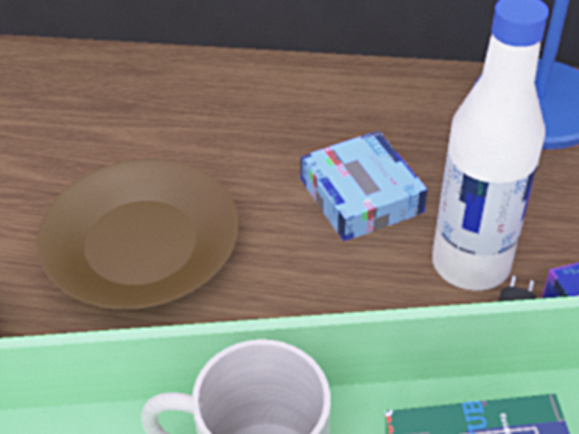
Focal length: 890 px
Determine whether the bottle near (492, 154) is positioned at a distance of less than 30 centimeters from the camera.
No
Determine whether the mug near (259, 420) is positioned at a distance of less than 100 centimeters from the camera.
Yes
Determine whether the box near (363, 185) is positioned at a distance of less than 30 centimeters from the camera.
No
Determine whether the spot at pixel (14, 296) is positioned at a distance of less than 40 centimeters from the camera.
No
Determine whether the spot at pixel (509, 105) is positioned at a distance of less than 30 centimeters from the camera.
No
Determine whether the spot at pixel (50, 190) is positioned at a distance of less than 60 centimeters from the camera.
No
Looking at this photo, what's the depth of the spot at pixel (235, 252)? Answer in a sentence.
From where the picture was taken, the spot at pixel (235, 252) is about 71.4 centimeters away.
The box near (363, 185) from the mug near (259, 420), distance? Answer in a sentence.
The direct distance between the box near (363, 185) and the mug near (259, 420) works out to 22.1 centimeters.
